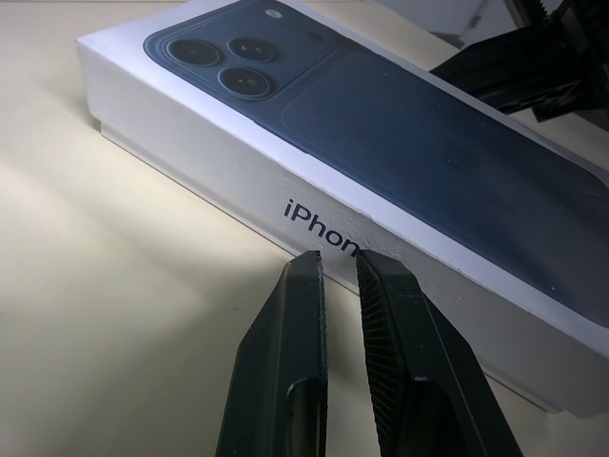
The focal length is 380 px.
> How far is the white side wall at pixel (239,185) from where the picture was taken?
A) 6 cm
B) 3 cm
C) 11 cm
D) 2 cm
C) 11 cm
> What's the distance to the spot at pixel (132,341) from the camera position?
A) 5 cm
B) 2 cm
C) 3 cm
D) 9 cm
D) 9 cm
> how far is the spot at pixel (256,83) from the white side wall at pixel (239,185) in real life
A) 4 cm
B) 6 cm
A) 4 cm
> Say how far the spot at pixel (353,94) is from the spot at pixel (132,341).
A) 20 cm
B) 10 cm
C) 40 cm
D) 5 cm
B) 10 cm
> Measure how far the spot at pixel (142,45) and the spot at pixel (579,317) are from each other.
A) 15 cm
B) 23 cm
A) 15 cm
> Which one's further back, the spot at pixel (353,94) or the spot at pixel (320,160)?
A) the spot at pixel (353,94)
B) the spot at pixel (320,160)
A) the spot at pixel (353,94)
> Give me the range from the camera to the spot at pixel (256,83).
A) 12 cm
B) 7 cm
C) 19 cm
A) 12 cm
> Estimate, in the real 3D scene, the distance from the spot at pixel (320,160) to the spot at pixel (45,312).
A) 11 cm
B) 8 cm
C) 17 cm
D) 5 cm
B) 8 cm
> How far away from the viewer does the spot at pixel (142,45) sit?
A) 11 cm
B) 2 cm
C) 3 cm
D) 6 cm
A) 11 cm
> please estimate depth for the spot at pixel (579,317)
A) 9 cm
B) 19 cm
A) 9 cm
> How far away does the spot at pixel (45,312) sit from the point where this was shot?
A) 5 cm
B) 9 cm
B) 9 cm
